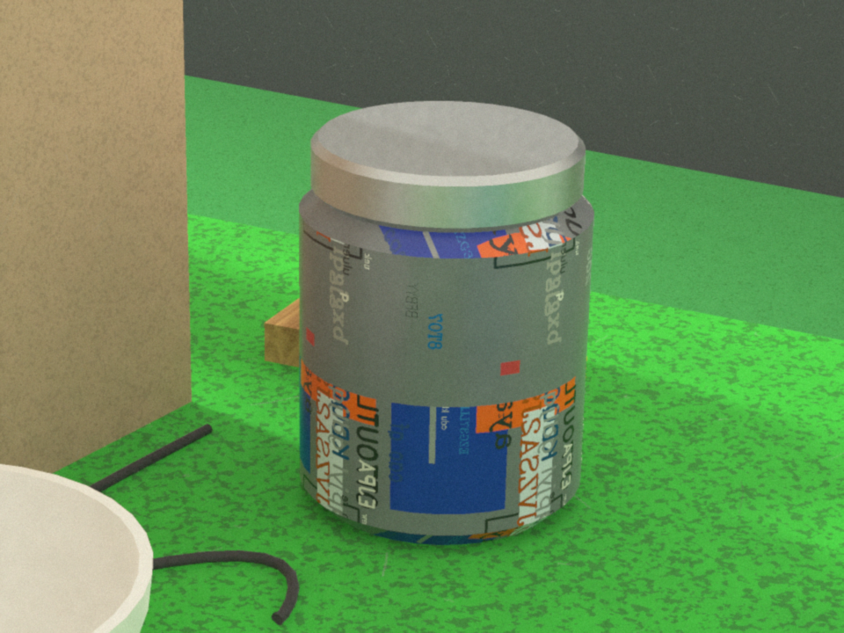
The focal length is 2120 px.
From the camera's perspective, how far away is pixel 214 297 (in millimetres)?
739

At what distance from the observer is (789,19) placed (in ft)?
12.030

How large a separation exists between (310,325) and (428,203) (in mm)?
55

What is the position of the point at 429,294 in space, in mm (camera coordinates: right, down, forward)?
(2, -6, 538)

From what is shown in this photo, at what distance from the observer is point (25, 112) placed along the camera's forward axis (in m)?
0.565

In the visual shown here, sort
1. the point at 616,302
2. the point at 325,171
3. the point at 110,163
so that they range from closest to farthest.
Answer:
the point at 325,171
the point at 110,163
the point at 616,302

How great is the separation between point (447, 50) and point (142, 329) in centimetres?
345.7

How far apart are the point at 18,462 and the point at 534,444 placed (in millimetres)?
147

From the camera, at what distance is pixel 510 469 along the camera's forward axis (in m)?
0.560

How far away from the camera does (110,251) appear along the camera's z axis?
1.992 feet

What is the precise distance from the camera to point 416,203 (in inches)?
20.99

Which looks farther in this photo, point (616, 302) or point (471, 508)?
point (616, 302)

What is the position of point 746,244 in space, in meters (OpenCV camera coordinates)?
(0.533, -0.118, 3.479)

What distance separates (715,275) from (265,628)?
9.387 ft

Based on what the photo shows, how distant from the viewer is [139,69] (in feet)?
1.969

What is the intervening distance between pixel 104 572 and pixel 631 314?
286 mm

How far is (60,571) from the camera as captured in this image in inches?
19.84

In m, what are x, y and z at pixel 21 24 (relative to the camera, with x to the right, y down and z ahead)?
(-0.105, -0.077, 0.556)

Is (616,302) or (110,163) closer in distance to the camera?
(110,163)

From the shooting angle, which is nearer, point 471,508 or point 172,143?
point 471,508

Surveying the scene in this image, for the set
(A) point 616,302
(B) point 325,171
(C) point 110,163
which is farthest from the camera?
(A) point 616,302

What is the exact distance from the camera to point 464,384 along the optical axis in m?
0.547

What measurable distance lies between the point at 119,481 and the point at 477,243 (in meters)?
0.136
